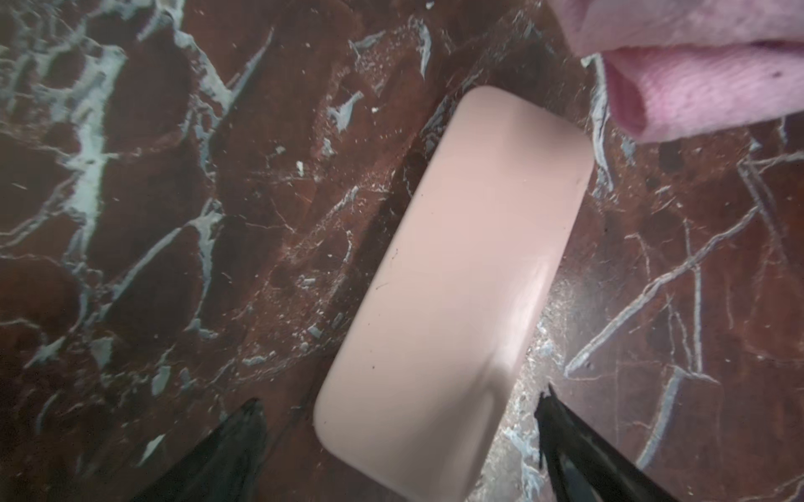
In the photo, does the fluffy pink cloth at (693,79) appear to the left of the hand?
Nope
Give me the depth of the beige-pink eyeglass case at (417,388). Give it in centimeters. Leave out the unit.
10.9
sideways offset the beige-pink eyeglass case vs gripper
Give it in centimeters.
right: 0.6
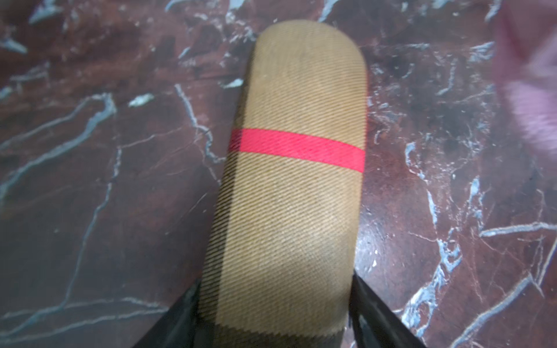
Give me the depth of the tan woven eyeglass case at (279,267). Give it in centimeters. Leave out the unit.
6.8
